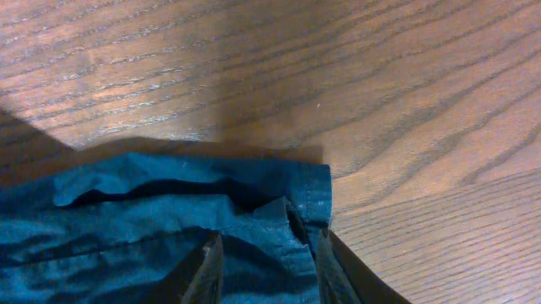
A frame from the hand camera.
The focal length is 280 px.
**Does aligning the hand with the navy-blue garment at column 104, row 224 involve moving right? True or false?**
false

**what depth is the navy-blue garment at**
13.4 cm

